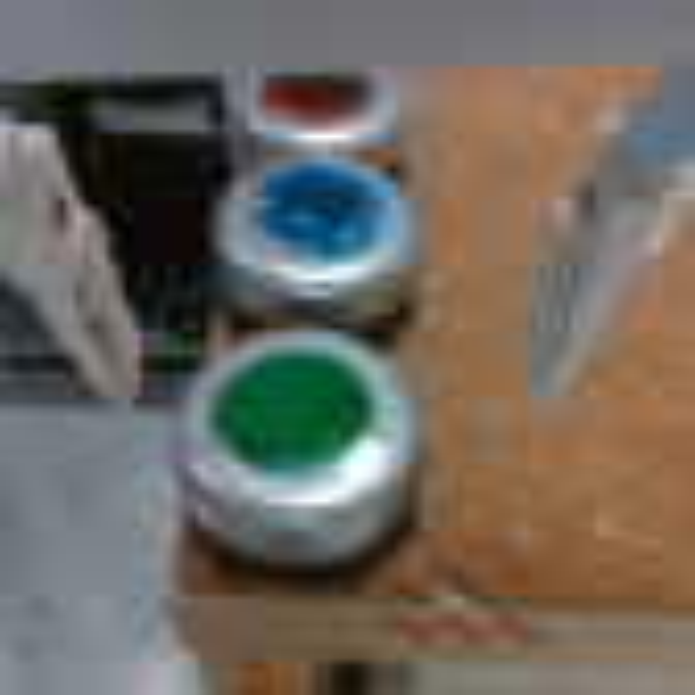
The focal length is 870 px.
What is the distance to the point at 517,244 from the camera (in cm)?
33.3

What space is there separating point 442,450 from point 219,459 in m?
0.077

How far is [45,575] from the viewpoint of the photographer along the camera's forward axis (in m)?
0.687

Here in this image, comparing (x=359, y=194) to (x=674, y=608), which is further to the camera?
(x=359, y=194)

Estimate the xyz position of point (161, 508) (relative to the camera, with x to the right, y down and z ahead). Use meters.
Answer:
(-0.161, 0.133, 0.724)

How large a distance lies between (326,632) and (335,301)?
0.099 m

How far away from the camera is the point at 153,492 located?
734 millimetres

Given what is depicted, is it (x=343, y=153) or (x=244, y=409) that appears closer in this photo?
(x=244, y=409)

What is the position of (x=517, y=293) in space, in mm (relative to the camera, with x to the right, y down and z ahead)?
(59, -20, 315)

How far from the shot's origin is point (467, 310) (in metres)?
0.309

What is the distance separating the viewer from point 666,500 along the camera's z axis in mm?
260

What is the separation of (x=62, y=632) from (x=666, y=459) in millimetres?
530

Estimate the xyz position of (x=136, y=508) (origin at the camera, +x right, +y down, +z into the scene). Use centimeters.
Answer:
(-18.1, 13.3, 72.4)

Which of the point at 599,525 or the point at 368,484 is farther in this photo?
the point at 599,525

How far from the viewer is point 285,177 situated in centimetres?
28.6

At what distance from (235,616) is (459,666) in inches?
2.71

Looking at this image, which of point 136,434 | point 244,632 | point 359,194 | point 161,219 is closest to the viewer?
point 244,632

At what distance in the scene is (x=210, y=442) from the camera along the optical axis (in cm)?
22.7

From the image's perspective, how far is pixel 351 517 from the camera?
22.2cm

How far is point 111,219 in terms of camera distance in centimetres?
186.5

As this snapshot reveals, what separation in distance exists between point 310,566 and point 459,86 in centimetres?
25.0

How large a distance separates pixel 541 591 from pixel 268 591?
0.075 m

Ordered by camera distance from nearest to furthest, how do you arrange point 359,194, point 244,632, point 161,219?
point 244,632, point 359,194, point 161,219
